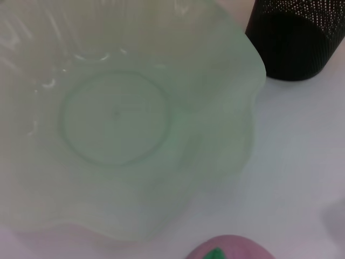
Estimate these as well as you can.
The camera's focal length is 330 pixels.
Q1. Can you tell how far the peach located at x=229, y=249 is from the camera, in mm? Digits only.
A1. 223

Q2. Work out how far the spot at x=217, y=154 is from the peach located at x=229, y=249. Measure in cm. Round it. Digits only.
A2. 7

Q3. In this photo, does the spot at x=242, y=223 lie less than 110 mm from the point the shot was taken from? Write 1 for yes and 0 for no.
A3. 0

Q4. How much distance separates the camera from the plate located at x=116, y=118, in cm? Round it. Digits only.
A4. 27

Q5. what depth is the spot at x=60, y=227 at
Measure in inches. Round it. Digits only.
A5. 9

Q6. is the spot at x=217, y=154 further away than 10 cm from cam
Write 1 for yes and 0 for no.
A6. 1

